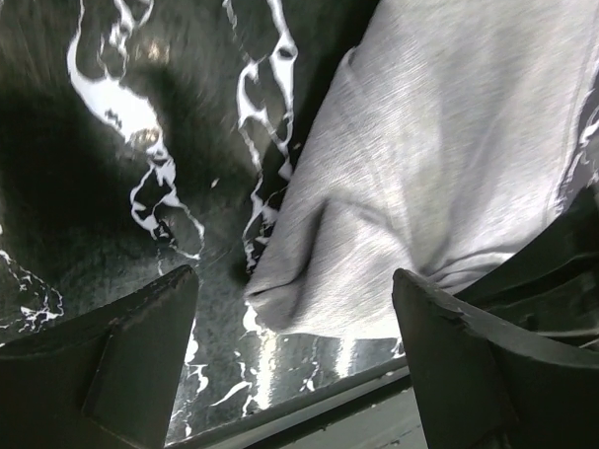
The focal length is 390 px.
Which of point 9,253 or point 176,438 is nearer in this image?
point 9,253

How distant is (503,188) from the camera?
259 mm

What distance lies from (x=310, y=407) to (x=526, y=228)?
0.207 metres

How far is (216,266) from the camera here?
0.566ft

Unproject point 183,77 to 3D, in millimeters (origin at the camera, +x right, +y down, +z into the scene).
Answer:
(-40, -51, 132)

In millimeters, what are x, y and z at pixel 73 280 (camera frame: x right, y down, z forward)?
(-84, 21, 142)

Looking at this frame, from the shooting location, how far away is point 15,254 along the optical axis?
0.128 metres

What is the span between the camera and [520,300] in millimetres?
186

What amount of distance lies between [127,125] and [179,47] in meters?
0.031

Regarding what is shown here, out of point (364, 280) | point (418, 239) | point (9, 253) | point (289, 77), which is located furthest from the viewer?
point (418, 239)

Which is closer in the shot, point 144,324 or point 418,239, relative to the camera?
point 144,324

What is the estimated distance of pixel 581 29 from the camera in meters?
0.237

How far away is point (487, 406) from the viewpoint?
0.078 meters

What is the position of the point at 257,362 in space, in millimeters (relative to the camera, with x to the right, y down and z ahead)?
(-23, 77, 213)

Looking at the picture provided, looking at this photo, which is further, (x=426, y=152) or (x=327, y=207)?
(x=426, y=152)

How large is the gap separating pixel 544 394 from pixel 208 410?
0.188m

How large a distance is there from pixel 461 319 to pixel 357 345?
174 mm

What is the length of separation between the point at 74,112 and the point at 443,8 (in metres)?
0.161

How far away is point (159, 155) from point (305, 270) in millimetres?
81

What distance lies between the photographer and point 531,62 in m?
0.222

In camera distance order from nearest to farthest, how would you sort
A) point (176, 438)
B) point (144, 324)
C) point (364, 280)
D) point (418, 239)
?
point (144, 324), point (364, 280), point (176, 438), point (418, 239)

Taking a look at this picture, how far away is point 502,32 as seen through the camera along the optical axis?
7.87 inches

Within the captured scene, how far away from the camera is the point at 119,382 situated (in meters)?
0.084
